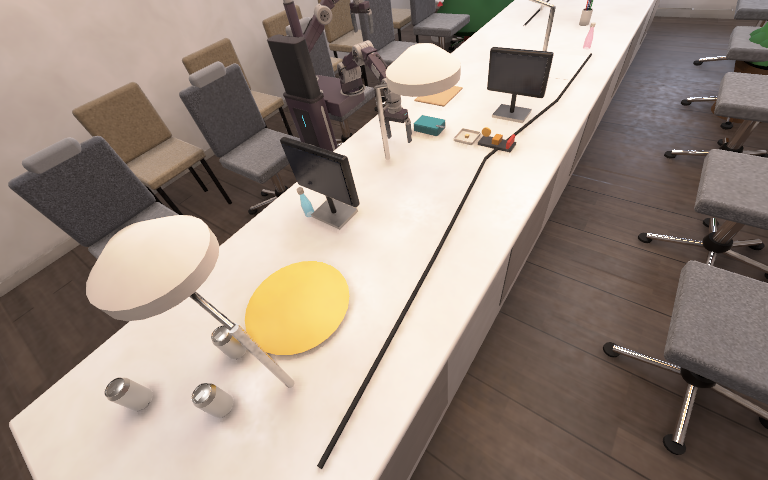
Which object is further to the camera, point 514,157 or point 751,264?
point 751,264

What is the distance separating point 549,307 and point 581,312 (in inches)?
6.01

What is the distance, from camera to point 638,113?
9.218 ft

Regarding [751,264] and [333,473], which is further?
[751,264]

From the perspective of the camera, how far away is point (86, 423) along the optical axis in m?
0.974

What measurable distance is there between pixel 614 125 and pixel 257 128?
2.821 metres

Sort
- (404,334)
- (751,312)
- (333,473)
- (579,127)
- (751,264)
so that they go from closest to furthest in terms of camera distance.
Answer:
(333,473), (404,334), (751,312), (579,127), (751,264)

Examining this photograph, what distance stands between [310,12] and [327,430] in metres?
4.185

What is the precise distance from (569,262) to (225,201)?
2.607m

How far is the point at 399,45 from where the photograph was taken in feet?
10.468

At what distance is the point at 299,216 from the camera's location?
144.0 cm

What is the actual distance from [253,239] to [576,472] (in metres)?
1.590

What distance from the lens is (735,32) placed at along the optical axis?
242.4 centimetres

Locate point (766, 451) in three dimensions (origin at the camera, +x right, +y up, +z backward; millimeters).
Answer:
(1461, -808, -1282)

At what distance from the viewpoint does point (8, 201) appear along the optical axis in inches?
91.61

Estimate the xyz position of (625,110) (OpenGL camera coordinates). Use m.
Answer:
(2.062, 1.106, -2.864)

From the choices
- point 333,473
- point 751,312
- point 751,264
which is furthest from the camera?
point 751,264

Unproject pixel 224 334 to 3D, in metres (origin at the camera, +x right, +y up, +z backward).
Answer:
(-0.461, -0.273, -0.969)

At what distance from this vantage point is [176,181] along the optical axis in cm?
313.9

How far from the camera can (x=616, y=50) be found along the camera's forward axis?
202.5 cm

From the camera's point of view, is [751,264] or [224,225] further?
[224,225]

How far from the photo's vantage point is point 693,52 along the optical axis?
3.345 m

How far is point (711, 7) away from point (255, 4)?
4.937 m
